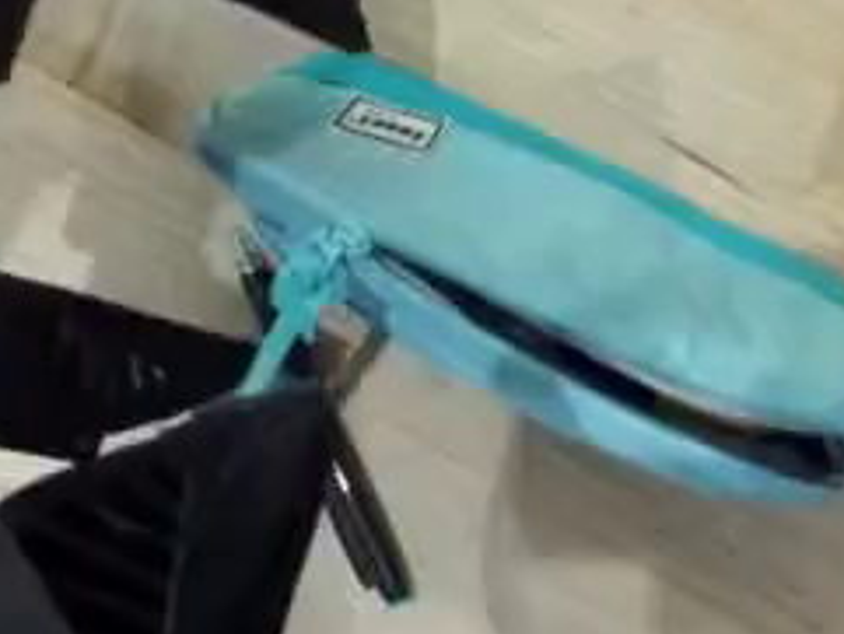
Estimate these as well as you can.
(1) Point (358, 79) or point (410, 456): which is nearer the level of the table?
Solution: It's point (410, 456).
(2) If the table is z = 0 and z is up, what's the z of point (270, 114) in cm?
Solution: It's 5.4 centimeters up.
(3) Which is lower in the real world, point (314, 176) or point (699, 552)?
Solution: Point (699, 552) is lower.
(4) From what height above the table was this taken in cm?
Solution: It's 45.3 centimeters up.
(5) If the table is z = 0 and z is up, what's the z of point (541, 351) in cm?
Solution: Its height is 9.0 centimeters.
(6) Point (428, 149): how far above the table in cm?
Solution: It's 4.9 centimeters up.
